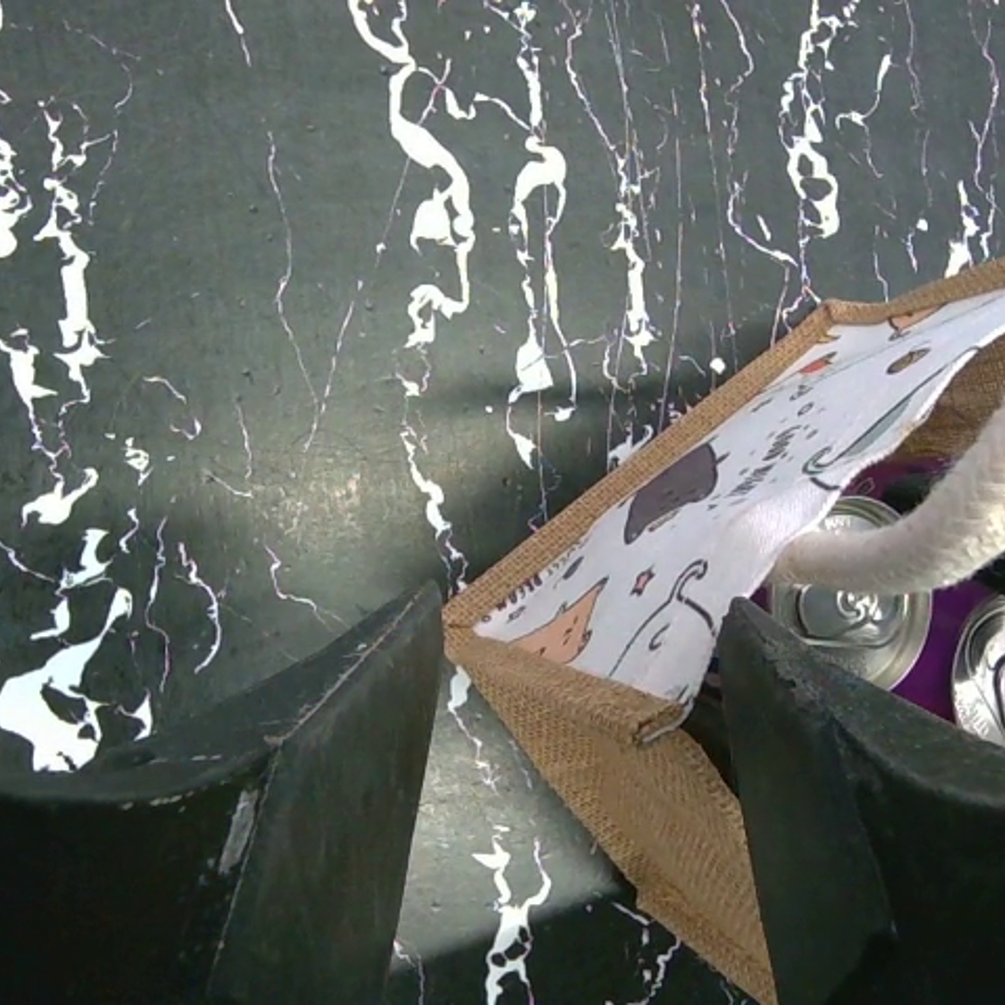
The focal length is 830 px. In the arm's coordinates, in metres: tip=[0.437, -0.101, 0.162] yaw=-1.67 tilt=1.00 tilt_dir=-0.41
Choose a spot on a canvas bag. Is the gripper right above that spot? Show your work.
Canvas bag: pixel (677, 825)
Where the gripper would land: (403, 586)
Gap right in the picture ≈ 0.050 m
Gap up in the picture ≈ -0.059 m
Picture right, in the arm's axes = (cos(yaw), sin(yaw)) = (cos(-1.67), sin(-1.67)) = (-0.099, -0.995)
Picture up, in the arm's axes = (-sin(yaw), cos(yaw)) = (0.995, -0.099)
Move = gap right × picture right + gap up × picture up = 0.050 × (-0.099, -0.995) + (-0.059) × (0.995, -0.099) = (-0.064, -0.044) m
New position = tip + move = (0.437, -0.101) + (-0.064, -0.044) = (0.373, -0.145) m
Length of the move = √((-0.064)² + (-0.044)²) = 0.078 m
Lined up (within 0.02 m)? 0.078 ≥ 0.02, so no
